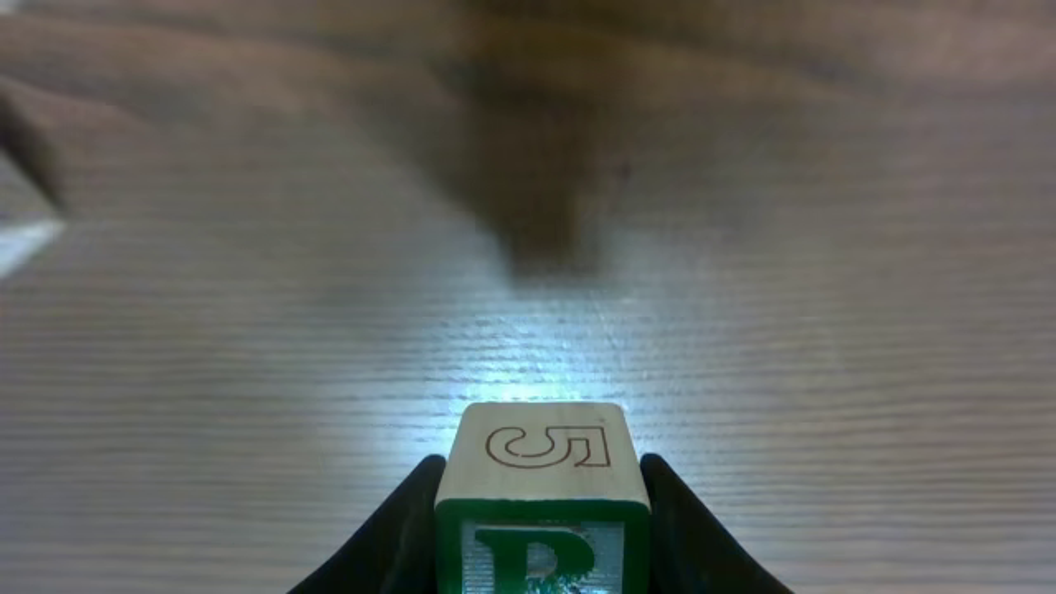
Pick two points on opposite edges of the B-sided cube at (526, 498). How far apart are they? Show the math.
True size ≈ 2.9 cm
Edge pixels: (438, 498), (647, 498)
Size in pixels = 647 - 438 = 209 px
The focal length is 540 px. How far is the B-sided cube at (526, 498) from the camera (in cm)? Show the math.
Distance = focal length × true size / size in pixels = 540 × 2.9 / 209 = 7.5 cm
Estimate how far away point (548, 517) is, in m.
0.072
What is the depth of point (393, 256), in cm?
14.8
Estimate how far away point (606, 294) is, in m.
0.151
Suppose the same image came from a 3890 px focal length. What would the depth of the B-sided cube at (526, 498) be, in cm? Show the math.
Distance = focal length × true size / size in pixels = 3890 × 2.9 / 209 = 54.0 cm
